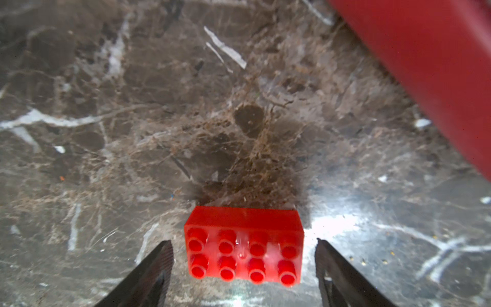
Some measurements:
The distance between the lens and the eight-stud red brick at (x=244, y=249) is 9.1 cm.
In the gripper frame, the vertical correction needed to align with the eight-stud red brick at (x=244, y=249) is 0.5 cm up.
